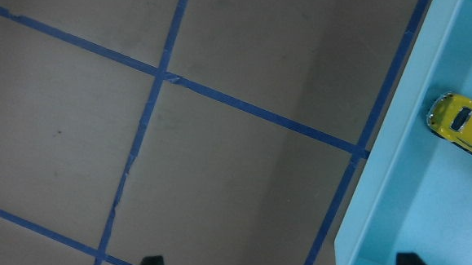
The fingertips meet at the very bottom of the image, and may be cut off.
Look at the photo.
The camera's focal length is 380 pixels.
how to center the jaws on the yellow beetle car at pixel (x=456, y=119)? left or right, up or down, how much
Tell me briefly.
Answer:
Shift it 19.1cm right and 4.0cm up.
lateral delta fingertips to the teal bin at pixel (x=425, y=199)
Tell me briefly.
Answer:
Roughly 18.2cm right for the teal bin at pixel (x=425, y=199).
What's the approach distance from the fingertips to the yellow beetle car at pixel (x=456, y=119)? Tell me briefly.
Answer:
Approx. 21.9cm.
